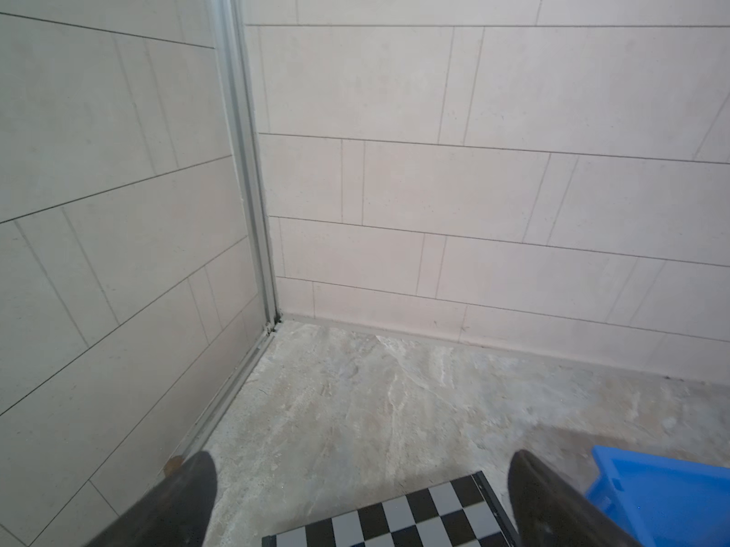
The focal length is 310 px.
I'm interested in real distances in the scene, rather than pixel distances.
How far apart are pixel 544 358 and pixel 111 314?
632mm

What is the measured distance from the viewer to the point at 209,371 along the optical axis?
0.492 metres

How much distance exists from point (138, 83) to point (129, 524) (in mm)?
399

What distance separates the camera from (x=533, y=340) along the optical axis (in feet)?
1.864

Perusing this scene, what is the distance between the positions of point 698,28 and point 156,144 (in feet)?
2.047

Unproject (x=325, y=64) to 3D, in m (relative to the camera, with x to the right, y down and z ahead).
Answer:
(-0.056, -0.280, 0.445)

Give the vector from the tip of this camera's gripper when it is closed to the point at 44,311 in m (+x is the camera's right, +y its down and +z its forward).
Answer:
(-0.277, -0.022, 0.171)

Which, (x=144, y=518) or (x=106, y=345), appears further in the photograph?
(x=106, y=345)

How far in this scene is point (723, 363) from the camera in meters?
0.501

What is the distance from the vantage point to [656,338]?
1.679 ft

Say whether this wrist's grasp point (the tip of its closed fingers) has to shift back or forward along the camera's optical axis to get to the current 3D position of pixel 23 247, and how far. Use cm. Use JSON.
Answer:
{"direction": "forward", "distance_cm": 15.3}

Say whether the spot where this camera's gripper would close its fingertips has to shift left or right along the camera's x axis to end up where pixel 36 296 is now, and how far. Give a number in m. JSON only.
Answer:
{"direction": "left", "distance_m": 0.276}

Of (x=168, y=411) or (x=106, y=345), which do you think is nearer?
(x=106, y=345)

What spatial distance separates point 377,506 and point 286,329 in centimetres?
34.4

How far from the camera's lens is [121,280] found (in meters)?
0.332

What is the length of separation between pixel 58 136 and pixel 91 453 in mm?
291

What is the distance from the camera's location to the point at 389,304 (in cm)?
60.5

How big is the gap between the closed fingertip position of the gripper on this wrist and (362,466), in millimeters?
334

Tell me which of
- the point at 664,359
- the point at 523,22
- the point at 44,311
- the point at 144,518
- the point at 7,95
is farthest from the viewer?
the point at 664,359

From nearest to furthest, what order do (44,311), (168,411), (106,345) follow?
(44,311)
(106,345)
(168,411)

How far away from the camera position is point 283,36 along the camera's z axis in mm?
442

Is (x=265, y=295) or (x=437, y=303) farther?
(x=265, y=295)

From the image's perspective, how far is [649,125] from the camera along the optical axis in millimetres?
392

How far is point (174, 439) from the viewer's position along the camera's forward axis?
43.2 cm

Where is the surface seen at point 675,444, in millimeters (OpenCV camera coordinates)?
(422, 217, 405)

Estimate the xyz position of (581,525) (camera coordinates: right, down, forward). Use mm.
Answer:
(46, 50, 63)

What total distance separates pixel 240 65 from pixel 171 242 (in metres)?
0.259
